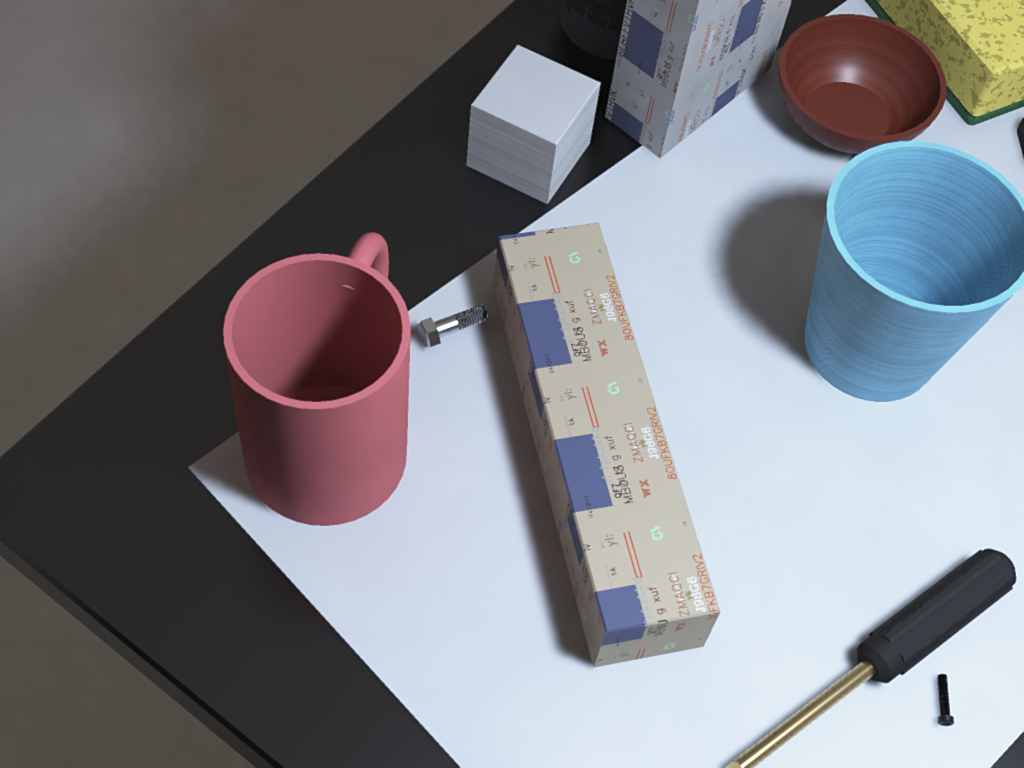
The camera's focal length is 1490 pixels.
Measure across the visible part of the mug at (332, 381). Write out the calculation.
Actual span ≈ 6.7 cm
Endpoints: (233, 398), (409, 369)
Span in the image = √((409 − 233)² + (398 − 369)²) = 178 px
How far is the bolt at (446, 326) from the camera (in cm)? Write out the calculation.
Actual span ≈ 3.4 cm
Endpoints: (419, 336), (487, 313)
Span in the image = √((487 − 419)² + (336 − 313)²) = 72 px
Depth = focal length × actual span / span in the image = 1490 × 3.4 / 72 = 70.4 cm
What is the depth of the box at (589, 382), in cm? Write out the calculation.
Actual span ≈ 19.3 cm
Endpoints: (549, 229), (661, 654)
Span in the image = √((661 − 549)² + (654 − 229)²) = 440 px
Depth = focal length × actual span / span in the image = 1490 × 19.3 / 440 = 65.4 cm
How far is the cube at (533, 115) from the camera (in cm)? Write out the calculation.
Actual span ≈ 6.2 cm
Endpoints: (502, 182), (558, 64)
Span in the image = √((558 − 502)² + (182 − 64)²) = 131 px
Depth = focal length × actual span / span in the image = 1490 × 6.2 / 131 = 70.5 cm
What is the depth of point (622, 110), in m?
0.733
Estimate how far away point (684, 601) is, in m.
0.573
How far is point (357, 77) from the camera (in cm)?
178.4
